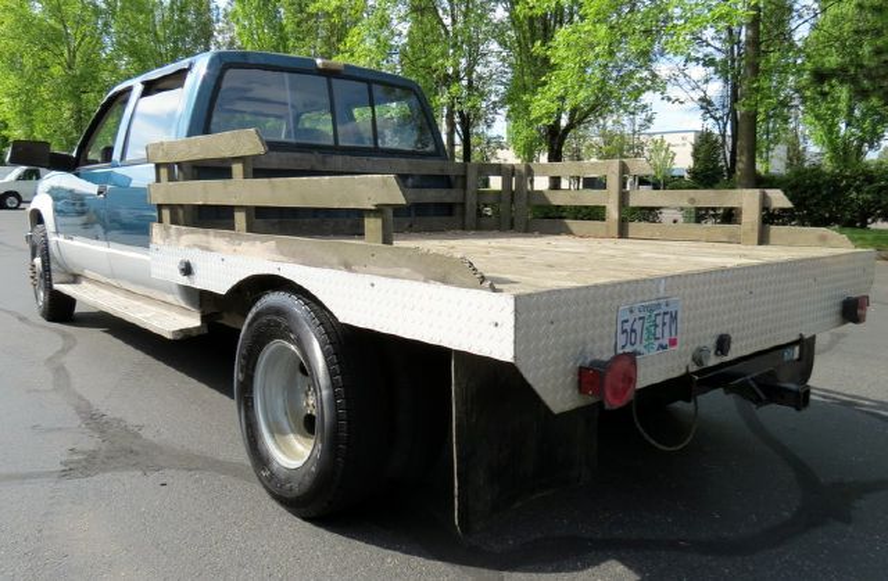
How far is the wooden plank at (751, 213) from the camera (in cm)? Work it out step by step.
Edges: (752, 189), (750, 245)
Actual size ≈ 34.0 cm
Size in the image = √((752 - 750)² + (245 - 189)²) = 56 px
Focal length ≈ 730 px
Distance = focal length × actual size / size in the image = 730 × 34.0 / 56 = 443.2 cm
